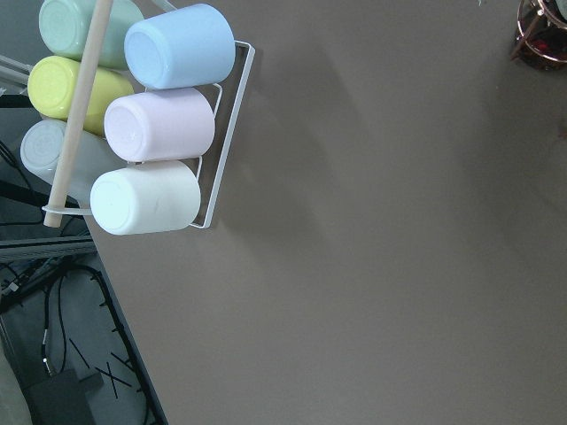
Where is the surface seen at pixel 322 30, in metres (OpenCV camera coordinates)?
(0.044, -0.211, 0.470)

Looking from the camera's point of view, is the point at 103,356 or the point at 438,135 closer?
the point at 438,135

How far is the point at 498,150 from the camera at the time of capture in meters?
0.41

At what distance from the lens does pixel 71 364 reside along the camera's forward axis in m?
1.49

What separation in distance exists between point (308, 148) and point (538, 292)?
0.917ft

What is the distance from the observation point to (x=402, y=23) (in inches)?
17.44

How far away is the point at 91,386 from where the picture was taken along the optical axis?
1.45 metres

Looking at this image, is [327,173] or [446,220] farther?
[327,173]

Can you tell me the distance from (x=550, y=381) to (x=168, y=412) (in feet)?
1.46

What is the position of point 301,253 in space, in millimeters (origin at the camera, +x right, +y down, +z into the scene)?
(21, 45, 481)

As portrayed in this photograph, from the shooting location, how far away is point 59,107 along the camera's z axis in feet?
1.27

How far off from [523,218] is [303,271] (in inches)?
9.25

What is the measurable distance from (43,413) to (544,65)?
57.90 inches

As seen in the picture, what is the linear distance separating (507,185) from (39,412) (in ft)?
4.52

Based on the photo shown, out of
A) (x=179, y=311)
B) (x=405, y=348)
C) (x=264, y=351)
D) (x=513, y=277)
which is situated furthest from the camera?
(x=179, y=311)

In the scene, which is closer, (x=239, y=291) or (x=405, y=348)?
(x=405, y=348)

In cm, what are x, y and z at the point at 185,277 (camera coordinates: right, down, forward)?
(-12.6, 8.1, 53.0)

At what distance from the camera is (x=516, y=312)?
411mm

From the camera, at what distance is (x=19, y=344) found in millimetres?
1559

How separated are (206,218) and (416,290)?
0.26 meters

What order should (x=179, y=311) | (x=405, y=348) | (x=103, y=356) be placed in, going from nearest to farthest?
(x=405, y=348), (x=179, y=311), (x=103, y=356)

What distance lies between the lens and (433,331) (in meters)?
0.44

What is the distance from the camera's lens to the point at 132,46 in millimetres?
364
